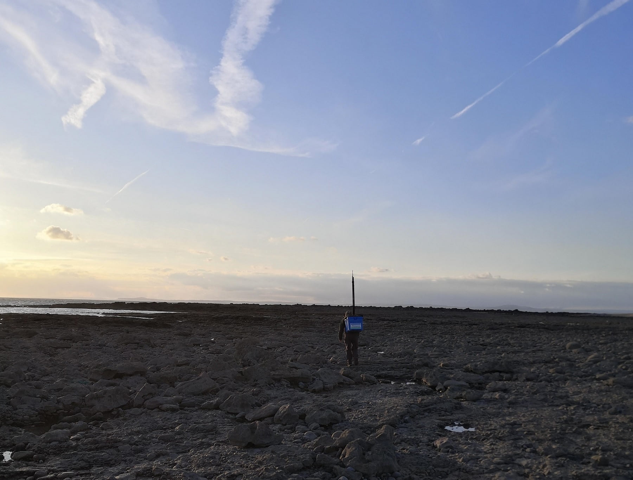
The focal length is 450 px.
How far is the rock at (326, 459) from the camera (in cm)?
601.2
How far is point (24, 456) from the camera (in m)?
6.55
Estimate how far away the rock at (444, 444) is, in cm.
676.2
